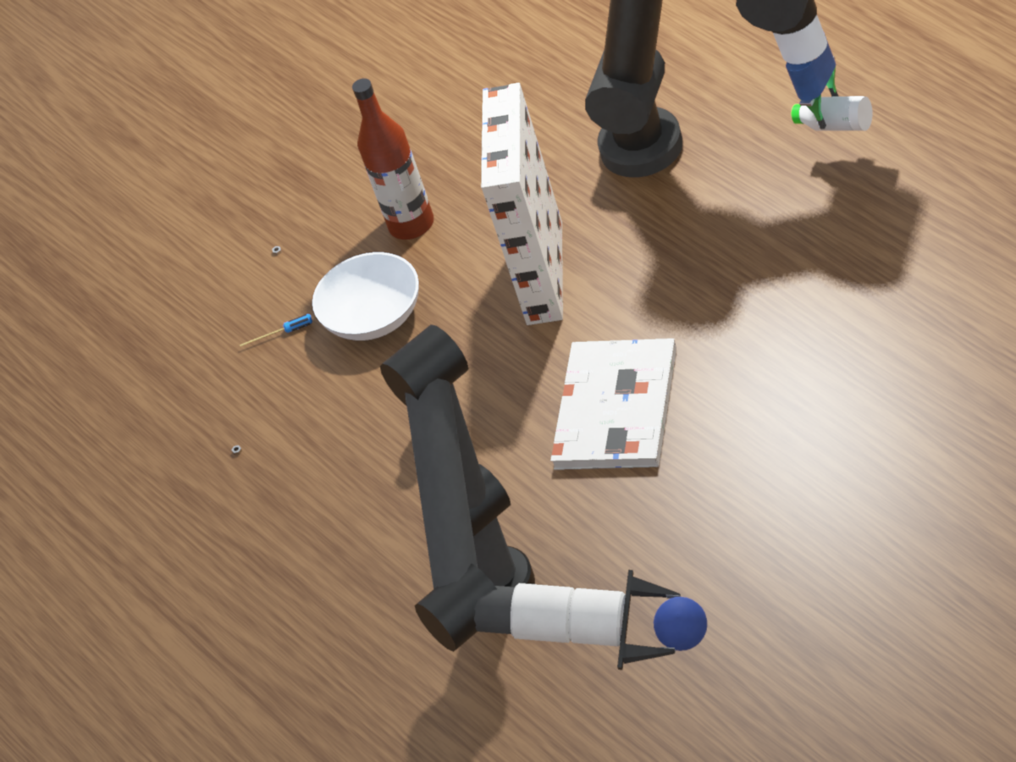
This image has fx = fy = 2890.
- lens-to-bottle located at 391,168 distance: 4.45 meters
- the screwdriver located at 289,326 depth estimate: 4.48 meters
- the point at 555,286 distance from the box located at 521,203: 0.21 meters
